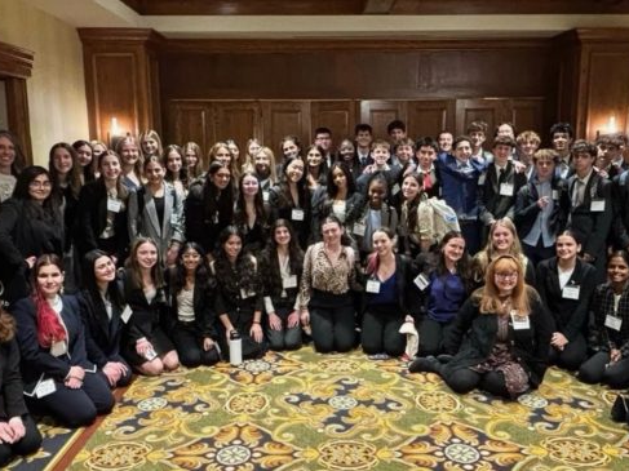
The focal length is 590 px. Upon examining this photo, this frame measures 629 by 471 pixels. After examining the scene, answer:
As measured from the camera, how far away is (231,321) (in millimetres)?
4386

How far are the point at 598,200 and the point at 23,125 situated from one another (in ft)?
15.2

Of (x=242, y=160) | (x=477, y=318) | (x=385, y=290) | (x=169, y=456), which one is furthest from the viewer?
(x=242, y=160)

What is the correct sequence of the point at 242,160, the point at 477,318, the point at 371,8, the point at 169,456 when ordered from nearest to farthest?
the point at 169,456 → the point at 477,318 → the point at 371,8 → the point at 242,160

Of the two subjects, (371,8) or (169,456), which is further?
(371,8)

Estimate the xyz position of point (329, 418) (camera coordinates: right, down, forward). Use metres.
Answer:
(0.09, 1.02, 3.29)

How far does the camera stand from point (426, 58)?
766 centimetres

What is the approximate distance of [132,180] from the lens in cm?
455

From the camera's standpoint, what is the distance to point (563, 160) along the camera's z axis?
496cm

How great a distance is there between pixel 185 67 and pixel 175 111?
57cm

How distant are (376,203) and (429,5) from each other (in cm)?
330

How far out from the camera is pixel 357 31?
7.00 m

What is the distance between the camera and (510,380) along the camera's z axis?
3.45 metres

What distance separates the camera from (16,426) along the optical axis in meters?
2.91

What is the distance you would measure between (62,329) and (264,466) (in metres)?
1.43

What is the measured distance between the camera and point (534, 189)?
4.47 meters

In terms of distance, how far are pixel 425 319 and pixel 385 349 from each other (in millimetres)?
361

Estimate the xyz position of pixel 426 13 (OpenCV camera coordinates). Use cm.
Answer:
(130, -256, 679)

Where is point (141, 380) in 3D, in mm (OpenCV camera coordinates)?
(-1134, 949, 3902)

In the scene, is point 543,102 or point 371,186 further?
point 543,102

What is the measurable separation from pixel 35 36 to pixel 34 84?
45 cm

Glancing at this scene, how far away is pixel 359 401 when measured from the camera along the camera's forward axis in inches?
138
